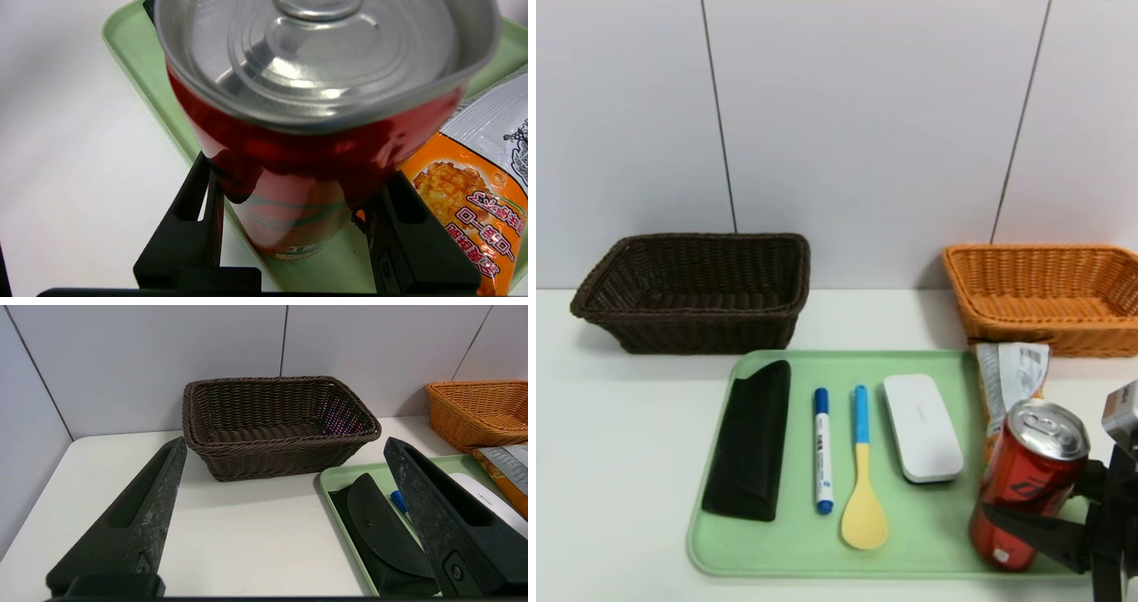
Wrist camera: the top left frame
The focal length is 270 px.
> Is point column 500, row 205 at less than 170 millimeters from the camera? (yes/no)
Yes
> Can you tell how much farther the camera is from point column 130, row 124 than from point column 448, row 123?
86 millimeters
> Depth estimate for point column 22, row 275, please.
175 millimeters
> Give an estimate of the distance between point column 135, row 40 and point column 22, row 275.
218 millimeters
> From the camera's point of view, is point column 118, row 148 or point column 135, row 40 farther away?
Point column 135, row 40
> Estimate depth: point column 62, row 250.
181 millimeters
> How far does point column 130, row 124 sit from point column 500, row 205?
246 millimeters
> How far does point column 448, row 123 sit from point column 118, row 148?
227 millimeters
